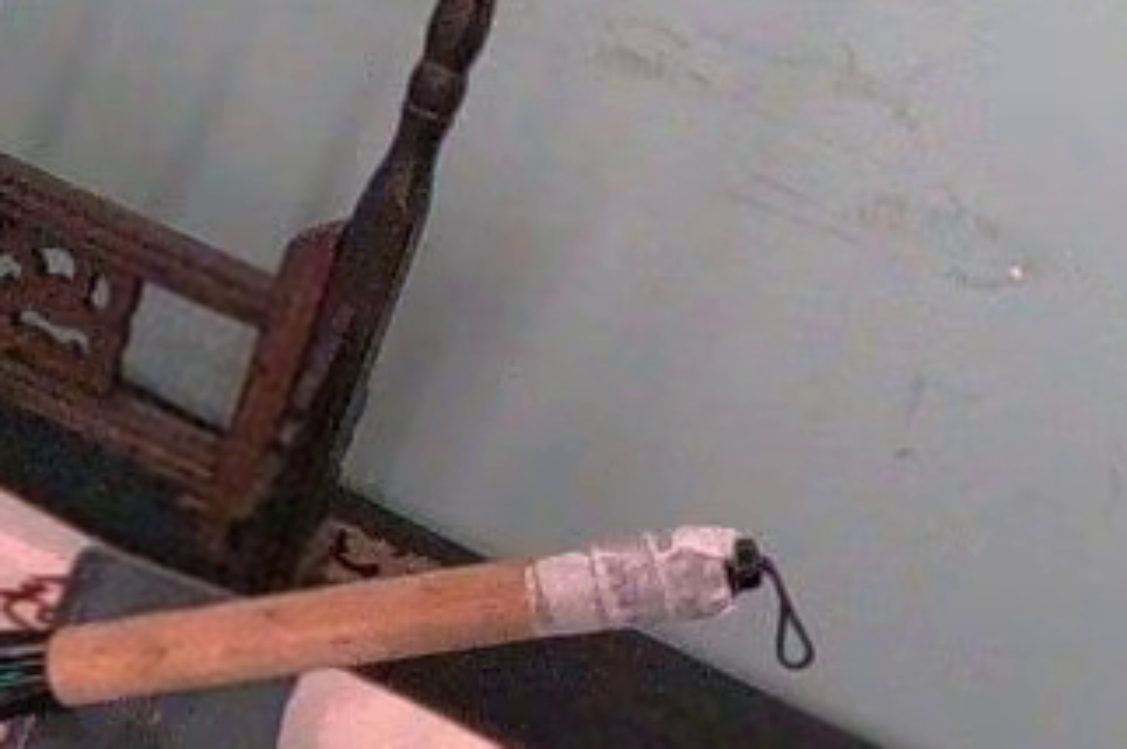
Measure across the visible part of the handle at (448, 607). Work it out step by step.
Real size: about 11.2 cm
Edge pixels: (51, 664), (734, 567)
Size in pixels = sqrt((734 - 51)^2 + (664 - 567)^2) = 690 px
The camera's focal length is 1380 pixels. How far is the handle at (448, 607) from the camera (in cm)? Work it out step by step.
Distance = focal length * real size / size in pixels = 1380 * 11.2 / 690 = 22.4 cm
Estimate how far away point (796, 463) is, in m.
0.423
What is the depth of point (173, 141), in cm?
44.2
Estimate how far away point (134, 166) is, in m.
0.449
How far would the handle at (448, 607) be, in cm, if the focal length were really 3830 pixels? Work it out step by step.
Distance = focal length * real size / size in pixels = 3830 * 11.2 / 690 = 62.2 cm
